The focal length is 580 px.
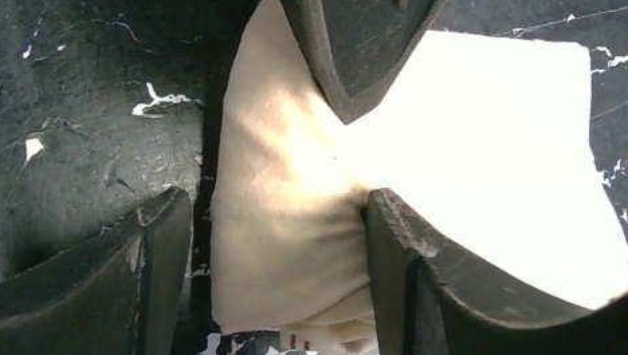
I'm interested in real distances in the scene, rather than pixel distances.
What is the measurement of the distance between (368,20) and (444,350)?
7.8 centimetres

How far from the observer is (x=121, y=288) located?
90mm

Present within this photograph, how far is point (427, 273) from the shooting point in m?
0.088

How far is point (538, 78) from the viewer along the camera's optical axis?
0.192m

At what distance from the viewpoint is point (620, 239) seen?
0.200 m

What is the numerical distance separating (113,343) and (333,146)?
0.268 feet

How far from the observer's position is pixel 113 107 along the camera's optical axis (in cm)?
15.7

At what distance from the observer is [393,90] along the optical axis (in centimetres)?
17.1

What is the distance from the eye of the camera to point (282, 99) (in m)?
0.148

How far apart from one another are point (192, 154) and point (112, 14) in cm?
4.6

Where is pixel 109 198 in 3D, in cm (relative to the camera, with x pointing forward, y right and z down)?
(15.4, -5.4, 0.6)

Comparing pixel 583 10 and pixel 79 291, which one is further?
pixel 583 10

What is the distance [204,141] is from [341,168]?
0.041 metres

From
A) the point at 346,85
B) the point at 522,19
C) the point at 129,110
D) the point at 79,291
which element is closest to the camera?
the point at 79,291

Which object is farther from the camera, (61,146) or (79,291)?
(61,146)

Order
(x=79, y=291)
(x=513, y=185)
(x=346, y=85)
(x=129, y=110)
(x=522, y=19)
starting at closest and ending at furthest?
(x=79, y=291) < (x=346, y=85) < (x=129, y=110) < (x=513, y=185) < (x=522, y=19)

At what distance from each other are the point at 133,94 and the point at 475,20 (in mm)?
124

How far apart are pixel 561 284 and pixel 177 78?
135 millimetres

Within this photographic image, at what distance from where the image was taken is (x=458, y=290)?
80mm

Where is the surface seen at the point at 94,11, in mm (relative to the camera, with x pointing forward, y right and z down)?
(157, -61, -46)

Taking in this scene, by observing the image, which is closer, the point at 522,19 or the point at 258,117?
the point at 258,117

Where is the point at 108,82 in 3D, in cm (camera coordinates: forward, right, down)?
(15.7, -5.6, -2.6)

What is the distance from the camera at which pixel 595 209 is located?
19.7 centimetres
